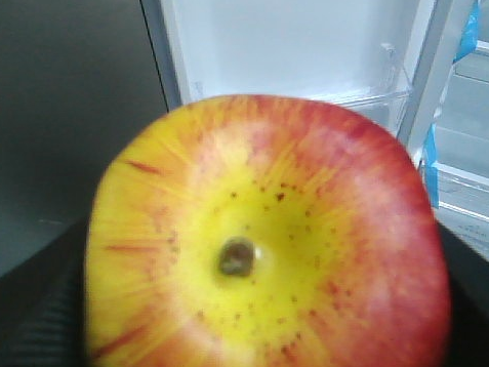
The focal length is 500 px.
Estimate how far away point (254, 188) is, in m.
0.090
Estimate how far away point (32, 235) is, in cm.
140.1
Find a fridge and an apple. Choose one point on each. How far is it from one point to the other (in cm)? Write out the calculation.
Fridge: pixel (422, 6), depth ≈ 61.9 cm
Apple: pixel (266, 240), depth ≈ 8.8 cm
Difference in the image plane ≈ 24.5 cm
Depth difference = 61.9 − 8.8 = 53.1 cm
Straight-line distance = √(difference in the image plane² + depth difference²) = √(24.5² + 53.1²) = 58.5 cm
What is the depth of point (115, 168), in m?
0.094
